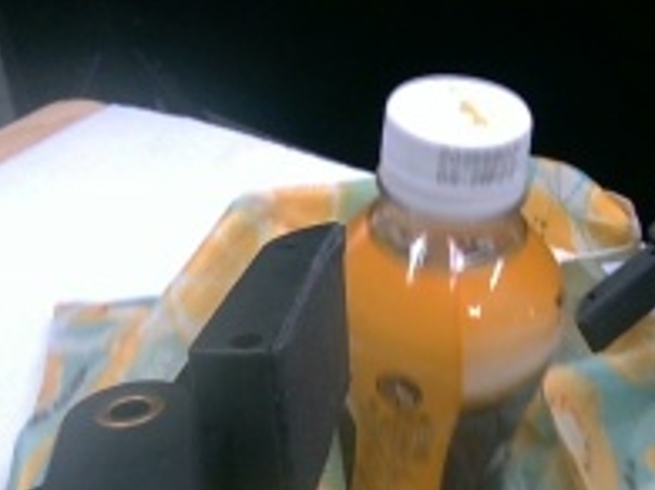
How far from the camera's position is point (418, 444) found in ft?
0.550

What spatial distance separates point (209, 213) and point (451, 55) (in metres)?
0.876

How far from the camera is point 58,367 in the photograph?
28.8cm

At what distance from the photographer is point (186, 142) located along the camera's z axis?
1.578ft

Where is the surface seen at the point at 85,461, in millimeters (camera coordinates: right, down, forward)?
(-21, 19, 68)

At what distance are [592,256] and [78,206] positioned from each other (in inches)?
10.81

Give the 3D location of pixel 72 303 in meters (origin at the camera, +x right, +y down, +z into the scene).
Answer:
(-0.105, 0.026, 0.332)

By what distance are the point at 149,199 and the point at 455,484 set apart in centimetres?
29.6

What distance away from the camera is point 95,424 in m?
0.074

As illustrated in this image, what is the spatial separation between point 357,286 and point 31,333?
23.3 centimetres

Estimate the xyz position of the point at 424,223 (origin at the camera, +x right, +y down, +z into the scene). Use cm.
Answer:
(2.0, -0.4, 14.7)

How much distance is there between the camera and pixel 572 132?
1.141 meters

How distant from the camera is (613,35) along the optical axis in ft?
3.388

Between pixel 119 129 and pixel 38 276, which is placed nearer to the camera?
pixel 38 276

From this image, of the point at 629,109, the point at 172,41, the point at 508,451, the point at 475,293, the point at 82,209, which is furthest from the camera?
the point at 172,41

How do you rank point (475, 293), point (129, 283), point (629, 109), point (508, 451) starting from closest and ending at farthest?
point (475, 293) < point (508, 451) < point (129, 283) < point (629, 109)

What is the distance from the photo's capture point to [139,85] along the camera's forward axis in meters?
1.537

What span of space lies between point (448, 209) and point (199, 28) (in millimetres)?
1406

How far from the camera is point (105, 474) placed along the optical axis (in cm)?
6.6

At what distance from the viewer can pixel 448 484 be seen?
17.7 centimetres

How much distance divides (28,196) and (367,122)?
98.3 cm

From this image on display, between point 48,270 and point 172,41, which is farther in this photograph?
point 172,41

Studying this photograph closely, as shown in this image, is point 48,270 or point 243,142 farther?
point 243,142
